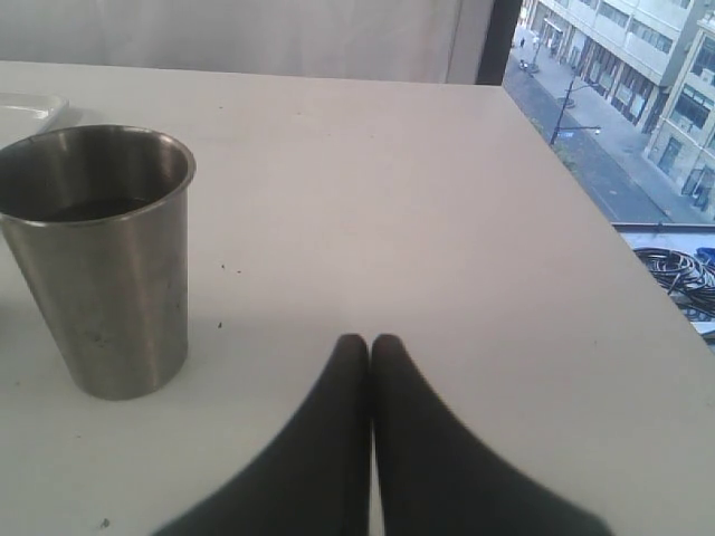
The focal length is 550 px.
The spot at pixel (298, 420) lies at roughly 3.2 inches from the camera.
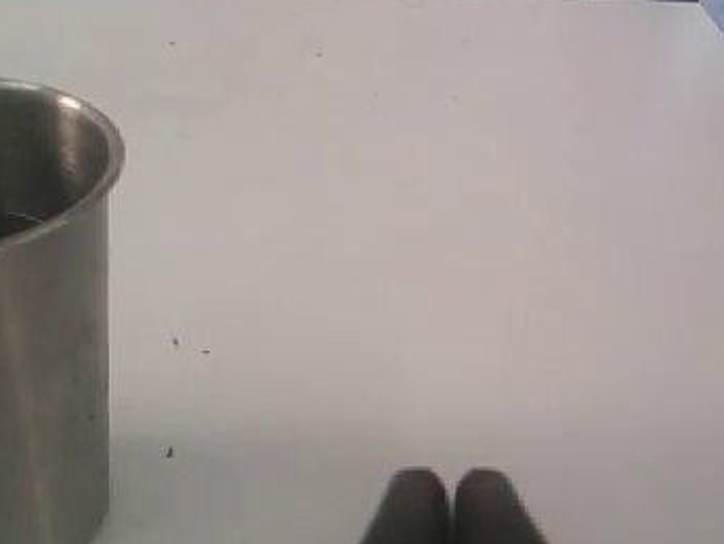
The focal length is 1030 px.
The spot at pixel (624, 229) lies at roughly 19.1 inches from the camera.
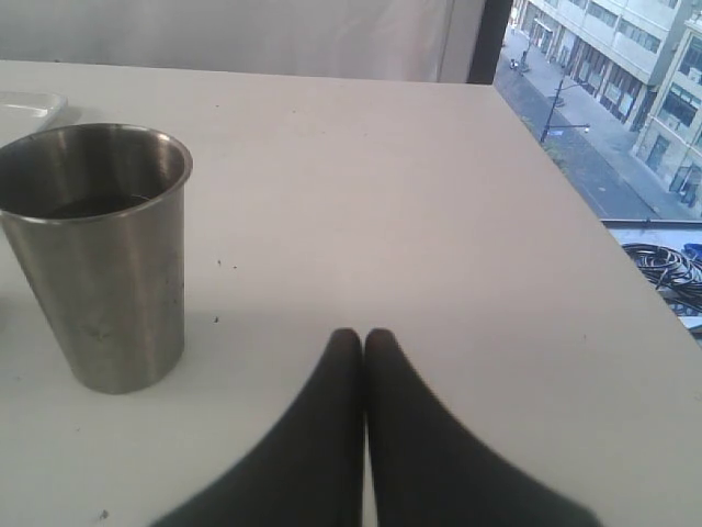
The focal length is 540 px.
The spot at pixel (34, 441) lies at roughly 10.7 inches from the camera.
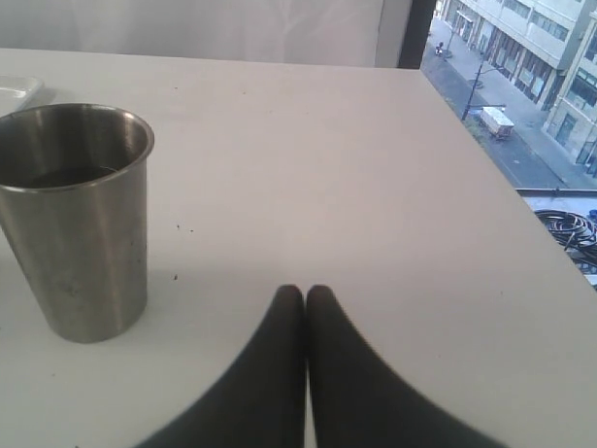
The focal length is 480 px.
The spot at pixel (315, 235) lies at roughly 15.8 inches from the camera.
